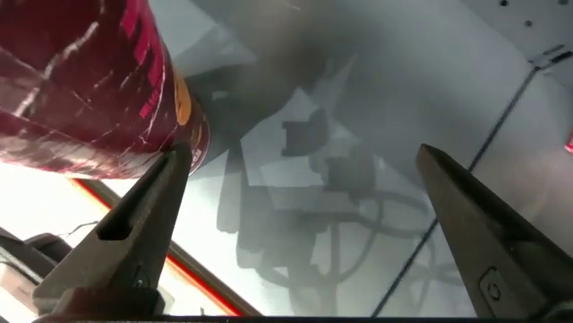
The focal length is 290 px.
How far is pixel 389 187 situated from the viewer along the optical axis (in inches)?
8.82

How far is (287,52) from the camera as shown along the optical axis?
9.23 inches

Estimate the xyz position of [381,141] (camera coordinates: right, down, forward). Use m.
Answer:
(0.076, -0.015, 0.231)

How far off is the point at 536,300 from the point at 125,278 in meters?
0.09

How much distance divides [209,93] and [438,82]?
19.4 cm

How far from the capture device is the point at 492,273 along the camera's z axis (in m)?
0.08

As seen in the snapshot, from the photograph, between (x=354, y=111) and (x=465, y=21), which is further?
(x=465, y=21)

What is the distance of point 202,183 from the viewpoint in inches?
8.03

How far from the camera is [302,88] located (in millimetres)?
230

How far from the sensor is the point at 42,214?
0.19 m

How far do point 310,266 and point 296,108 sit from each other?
0.381 ft

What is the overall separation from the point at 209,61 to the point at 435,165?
0.18m

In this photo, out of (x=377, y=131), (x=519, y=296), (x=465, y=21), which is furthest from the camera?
(x=465, y=21)

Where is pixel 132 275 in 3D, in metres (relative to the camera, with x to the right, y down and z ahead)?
(-0.038, 0.029, 0.072)

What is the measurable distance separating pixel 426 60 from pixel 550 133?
12.9 centimetres

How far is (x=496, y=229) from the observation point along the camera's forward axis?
0.08 meters

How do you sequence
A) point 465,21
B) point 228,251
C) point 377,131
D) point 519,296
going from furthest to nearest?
point 465,21 > point 377,131 > point 228,251 > point 519,296

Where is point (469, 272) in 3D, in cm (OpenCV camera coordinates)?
(5.5, 3.3, 8.6)

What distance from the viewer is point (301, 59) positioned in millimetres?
235

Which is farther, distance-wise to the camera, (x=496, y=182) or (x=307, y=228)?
(x=496, y=182)

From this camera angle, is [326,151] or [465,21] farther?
[465,21]

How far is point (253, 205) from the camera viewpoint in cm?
20.6

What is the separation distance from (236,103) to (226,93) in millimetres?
11
